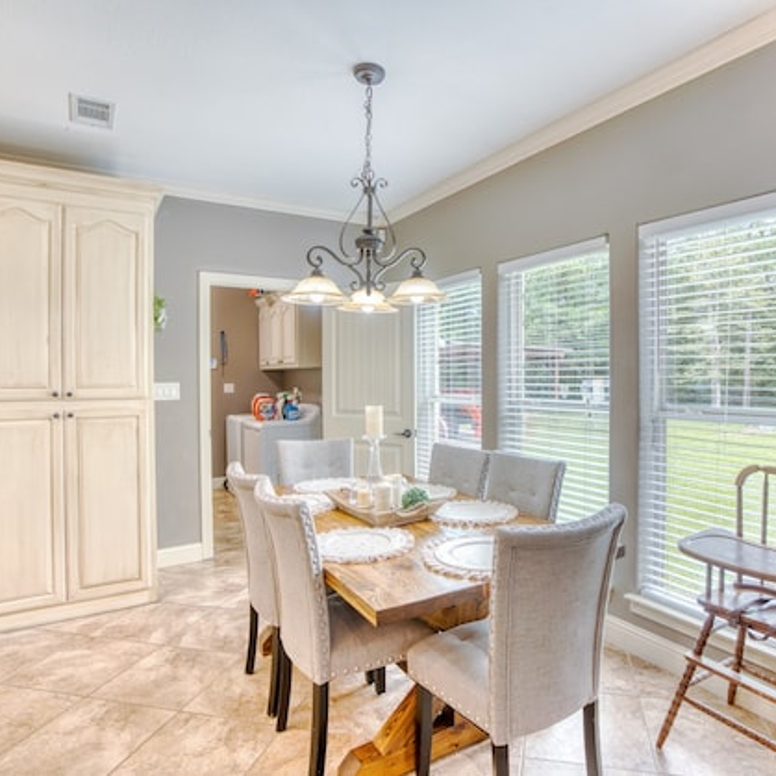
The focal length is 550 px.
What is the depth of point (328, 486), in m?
2.709
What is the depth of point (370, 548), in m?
1.896
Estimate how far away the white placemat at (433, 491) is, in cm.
255.5
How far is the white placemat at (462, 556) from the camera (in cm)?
176.5
